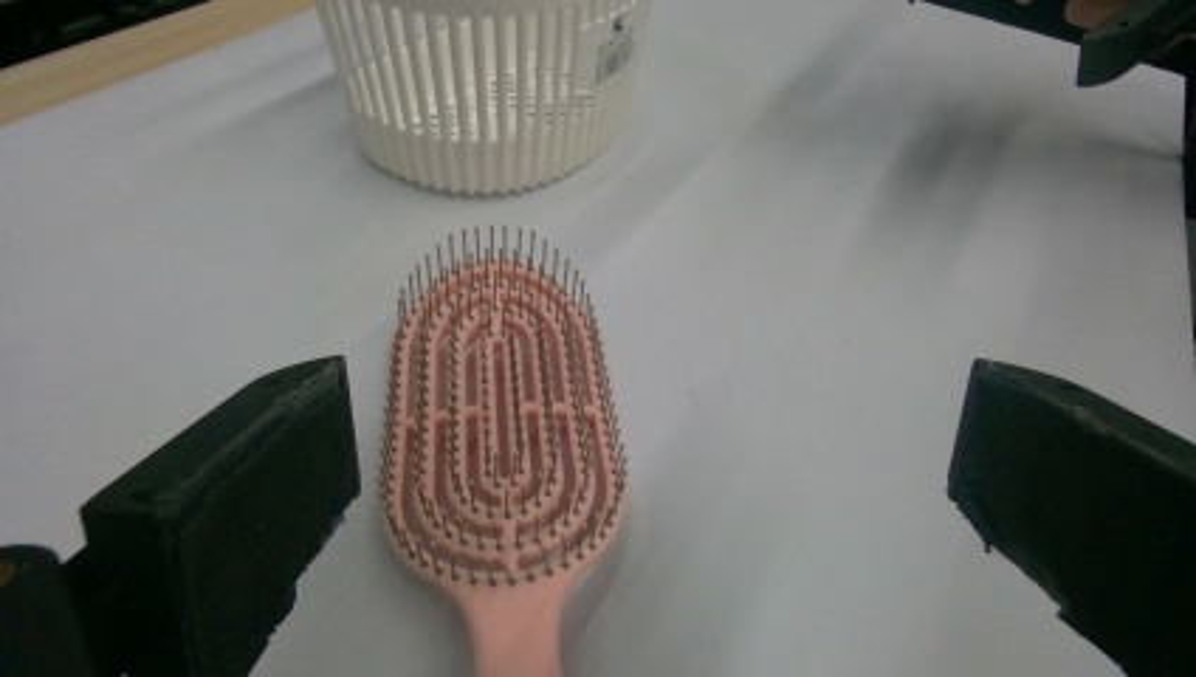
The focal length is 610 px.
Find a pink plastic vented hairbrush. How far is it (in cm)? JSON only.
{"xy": [503, 461], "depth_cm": 18.4}
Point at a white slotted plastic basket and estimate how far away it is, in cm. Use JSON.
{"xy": [486, 83], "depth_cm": 23.4}
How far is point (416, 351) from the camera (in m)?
0.209
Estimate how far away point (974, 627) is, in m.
0.175
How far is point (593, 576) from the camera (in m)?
0.176
